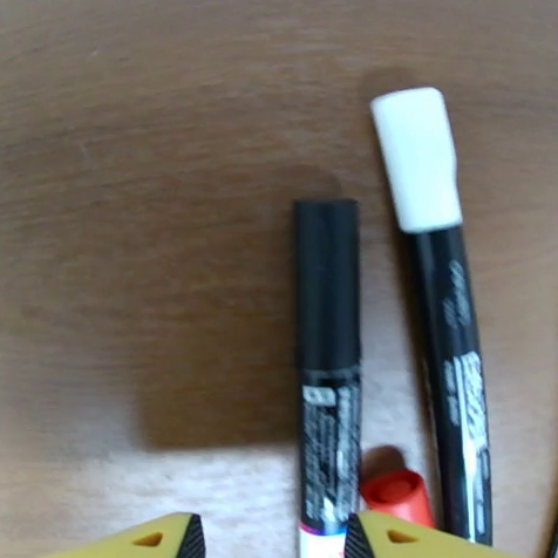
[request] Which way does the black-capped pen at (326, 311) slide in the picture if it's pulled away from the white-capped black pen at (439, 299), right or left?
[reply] left
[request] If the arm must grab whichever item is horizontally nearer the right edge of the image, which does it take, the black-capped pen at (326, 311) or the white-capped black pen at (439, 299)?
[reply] the white-capped black pen
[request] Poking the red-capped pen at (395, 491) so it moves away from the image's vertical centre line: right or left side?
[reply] left
